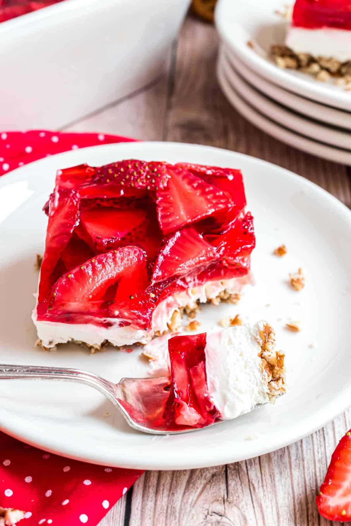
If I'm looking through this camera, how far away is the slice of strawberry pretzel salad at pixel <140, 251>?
Around 12 inches.
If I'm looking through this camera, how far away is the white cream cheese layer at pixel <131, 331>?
Around 12 inches.
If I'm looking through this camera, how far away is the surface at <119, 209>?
Around 12 inches.
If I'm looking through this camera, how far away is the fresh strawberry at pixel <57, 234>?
Around 12 inches.
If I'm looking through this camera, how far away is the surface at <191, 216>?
Around 12 inches.
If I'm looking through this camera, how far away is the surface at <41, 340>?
Around 12 inches.
